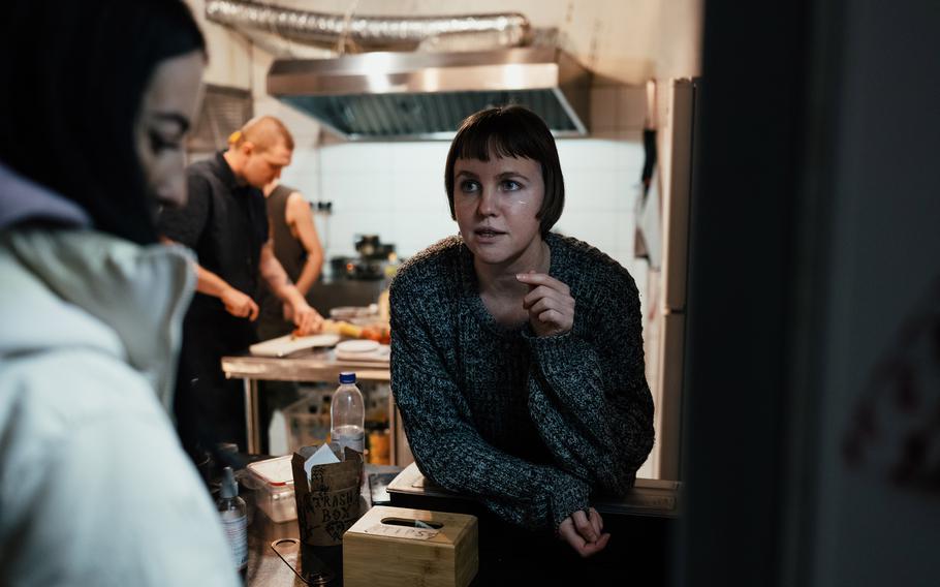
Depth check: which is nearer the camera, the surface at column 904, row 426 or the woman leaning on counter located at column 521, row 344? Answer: the surface at column 904, row 426
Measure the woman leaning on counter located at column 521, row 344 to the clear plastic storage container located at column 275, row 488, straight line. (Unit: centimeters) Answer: 46.1 cm
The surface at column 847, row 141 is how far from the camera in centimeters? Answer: 83.9 cm
